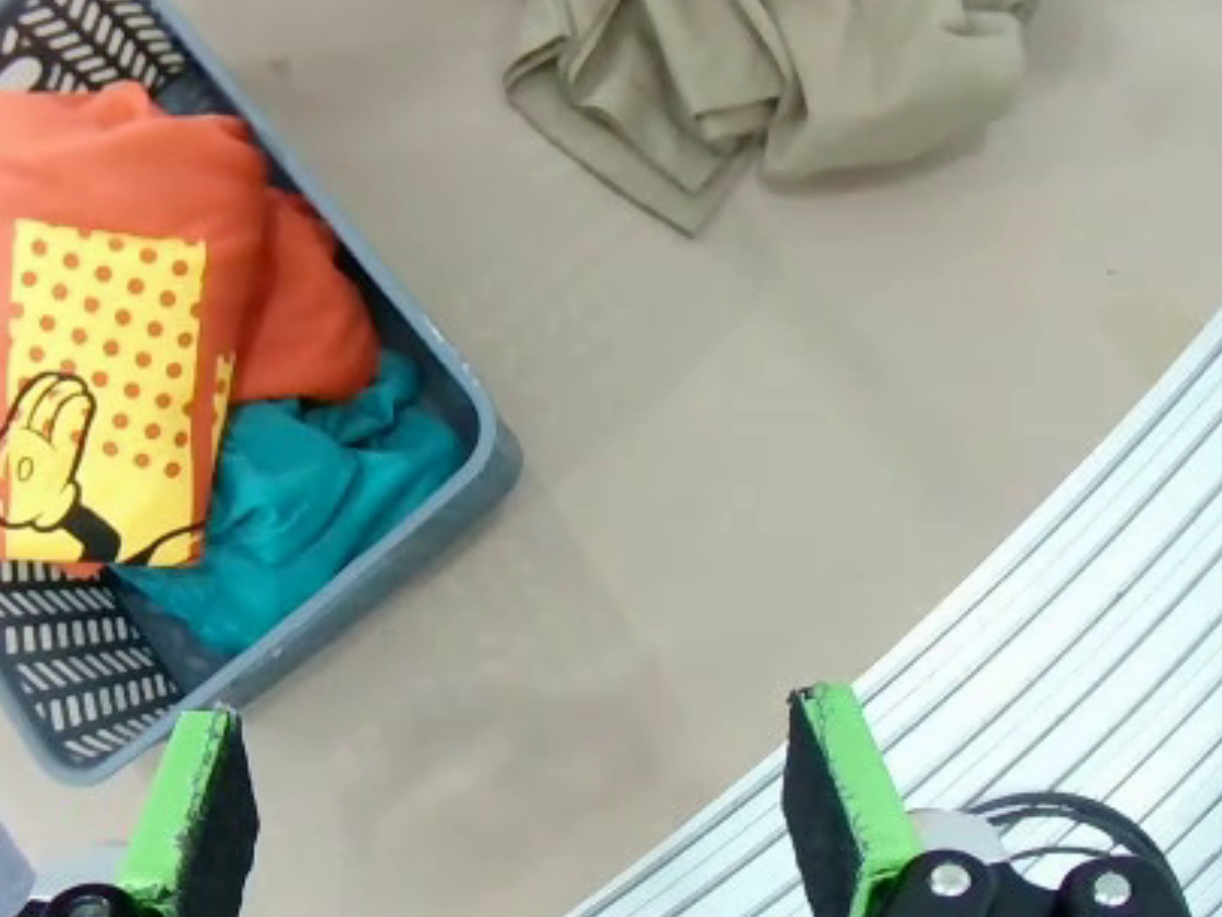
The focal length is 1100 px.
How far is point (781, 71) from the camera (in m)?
0.447
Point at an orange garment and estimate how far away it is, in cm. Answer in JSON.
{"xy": [110, 279], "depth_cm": 38.9}
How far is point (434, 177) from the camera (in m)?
0.520
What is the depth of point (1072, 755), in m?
0.543
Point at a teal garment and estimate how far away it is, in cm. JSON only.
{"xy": [313, 479], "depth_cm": 44.4}
